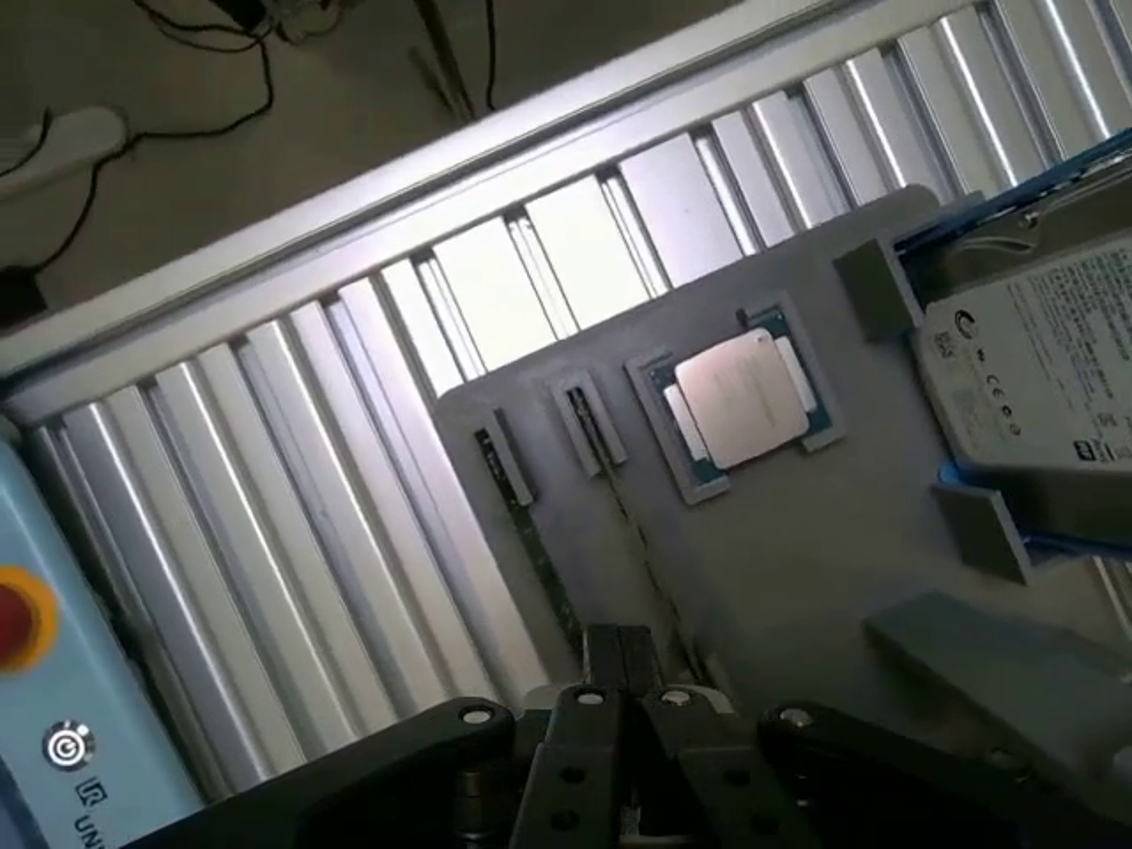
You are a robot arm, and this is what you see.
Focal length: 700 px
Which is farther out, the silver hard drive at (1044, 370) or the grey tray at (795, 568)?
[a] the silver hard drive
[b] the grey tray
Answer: [b] the grey tray
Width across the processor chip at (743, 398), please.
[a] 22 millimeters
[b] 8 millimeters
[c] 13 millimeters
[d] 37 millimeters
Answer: [d] 37 millimeters
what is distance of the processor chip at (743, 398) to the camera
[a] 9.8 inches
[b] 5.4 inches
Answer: [a] 9.8 inches
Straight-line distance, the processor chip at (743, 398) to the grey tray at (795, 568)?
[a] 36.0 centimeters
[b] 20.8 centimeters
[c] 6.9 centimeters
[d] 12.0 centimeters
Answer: [c] 6.9 centimeters
